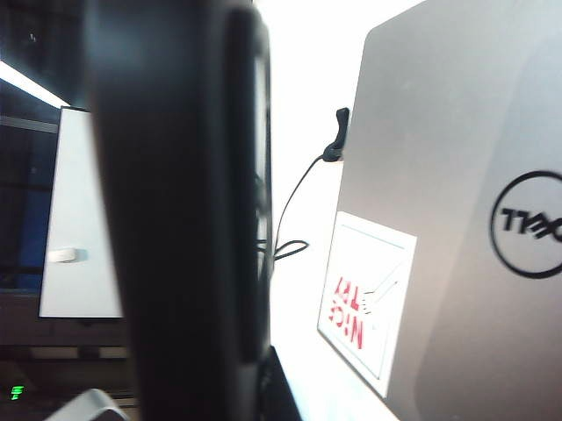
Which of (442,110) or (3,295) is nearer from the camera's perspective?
(442,110)

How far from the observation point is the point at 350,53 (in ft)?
1.158

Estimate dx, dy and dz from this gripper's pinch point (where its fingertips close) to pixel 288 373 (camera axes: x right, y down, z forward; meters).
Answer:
(0.011, 0.127, 0.304)

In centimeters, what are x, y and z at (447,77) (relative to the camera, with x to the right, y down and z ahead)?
(8.1, -6.6, 20.2)

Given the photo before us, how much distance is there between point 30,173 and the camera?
177.81 inches

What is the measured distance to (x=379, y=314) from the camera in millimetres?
234

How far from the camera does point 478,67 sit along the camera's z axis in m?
0.184

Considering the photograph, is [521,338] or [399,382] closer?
[521,338]

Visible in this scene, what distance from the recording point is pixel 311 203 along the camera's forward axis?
39.8 cm

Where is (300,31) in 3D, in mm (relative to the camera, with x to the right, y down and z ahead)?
(18, -216, 485)

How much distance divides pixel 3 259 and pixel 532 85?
5.342 meters

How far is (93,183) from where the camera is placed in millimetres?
2195

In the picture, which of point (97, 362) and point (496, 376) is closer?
point (496, 376)

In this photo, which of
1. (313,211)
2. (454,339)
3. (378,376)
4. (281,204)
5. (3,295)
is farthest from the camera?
(3,295)

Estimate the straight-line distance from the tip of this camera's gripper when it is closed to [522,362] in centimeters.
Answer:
11.1

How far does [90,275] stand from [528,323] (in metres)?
2.394

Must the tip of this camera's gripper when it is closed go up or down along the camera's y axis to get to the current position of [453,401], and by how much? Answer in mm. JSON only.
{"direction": "down", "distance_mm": 48}

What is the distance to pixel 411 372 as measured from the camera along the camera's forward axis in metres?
0.204

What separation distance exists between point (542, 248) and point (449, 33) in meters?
0.119

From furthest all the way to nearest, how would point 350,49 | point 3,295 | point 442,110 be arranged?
point 3,295 → point 350,49 → point 442,110

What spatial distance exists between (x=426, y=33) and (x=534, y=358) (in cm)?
17.0

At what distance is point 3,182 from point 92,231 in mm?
3062

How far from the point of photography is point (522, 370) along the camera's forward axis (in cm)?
14.8

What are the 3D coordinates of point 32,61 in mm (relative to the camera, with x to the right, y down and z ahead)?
(-2840, -1649, 4472)

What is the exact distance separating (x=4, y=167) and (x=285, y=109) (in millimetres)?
5025

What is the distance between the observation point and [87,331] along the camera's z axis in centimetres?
272.3

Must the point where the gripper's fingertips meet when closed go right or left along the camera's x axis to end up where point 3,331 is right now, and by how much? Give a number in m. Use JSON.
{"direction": "left", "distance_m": 1.858}
